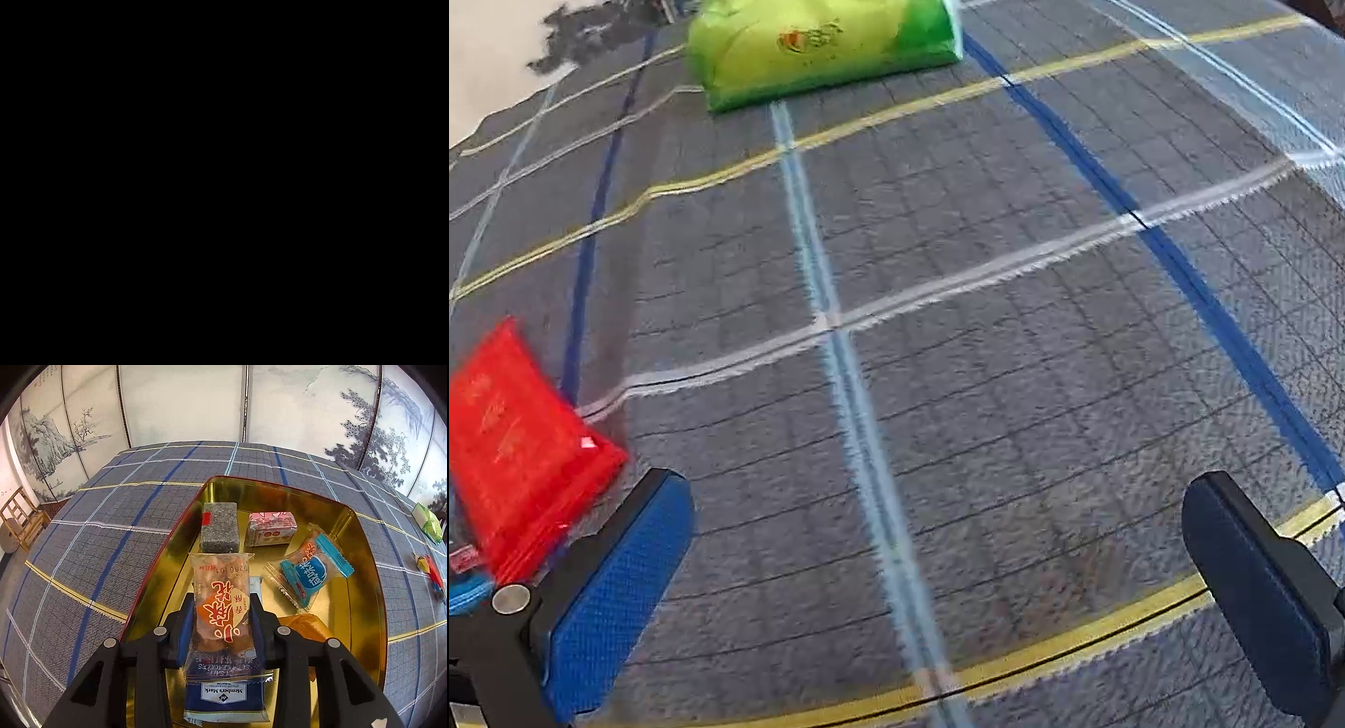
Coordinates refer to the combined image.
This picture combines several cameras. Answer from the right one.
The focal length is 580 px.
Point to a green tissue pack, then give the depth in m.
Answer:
(830, 20), 0.237 m

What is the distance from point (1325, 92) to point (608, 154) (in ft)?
1.253

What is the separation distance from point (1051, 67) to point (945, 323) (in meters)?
0.157

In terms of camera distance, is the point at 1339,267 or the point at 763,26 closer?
the point at 1339,267

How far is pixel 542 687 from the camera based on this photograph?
53mm

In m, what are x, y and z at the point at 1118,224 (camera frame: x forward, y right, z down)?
(0.175, 0.072, -0.044)

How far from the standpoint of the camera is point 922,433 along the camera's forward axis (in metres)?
0.150

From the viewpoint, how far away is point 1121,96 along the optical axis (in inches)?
8.49

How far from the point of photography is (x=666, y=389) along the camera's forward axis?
6.90 inches

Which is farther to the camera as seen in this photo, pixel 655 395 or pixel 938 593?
pixel 655 395

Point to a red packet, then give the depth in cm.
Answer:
(509, 450), 16.0 cm

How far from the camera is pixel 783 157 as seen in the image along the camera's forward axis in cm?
23.9

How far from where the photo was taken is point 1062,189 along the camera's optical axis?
0.622ft

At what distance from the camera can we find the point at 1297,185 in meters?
0.165

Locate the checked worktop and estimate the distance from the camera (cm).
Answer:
(1028,346), 15.7 cm

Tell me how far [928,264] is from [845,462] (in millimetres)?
70

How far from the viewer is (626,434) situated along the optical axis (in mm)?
167

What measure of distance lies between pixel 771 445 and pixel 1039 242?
0.336ft

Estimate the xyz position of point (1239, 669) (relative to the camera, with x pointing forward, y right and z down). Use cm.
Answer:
(9.6, 7.1, 6.8)

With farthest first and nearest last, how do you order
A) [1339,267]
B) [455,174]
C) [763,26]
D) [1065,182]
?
[455,174]
[763,26]
[1065,182]
[1339,267]
